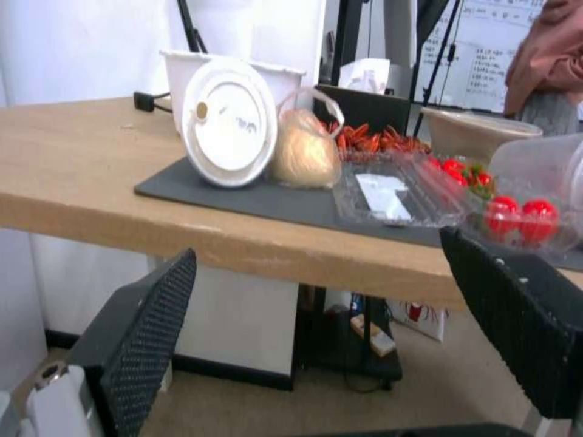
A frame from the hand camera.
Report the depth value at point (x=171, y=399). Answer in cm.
I'd say 97 centimeters.
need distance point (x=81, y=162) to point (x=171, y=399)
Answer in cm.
They're about 86 centimeters apart.
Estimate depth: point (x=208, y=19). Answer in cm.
Close to 76 centimeters.
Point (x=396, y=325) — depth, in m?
It's about 1.44 meters away.
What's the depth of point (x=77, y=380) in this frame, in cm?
It's 6 centimeters away.
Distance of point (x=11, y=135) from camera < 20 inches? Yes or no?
yes
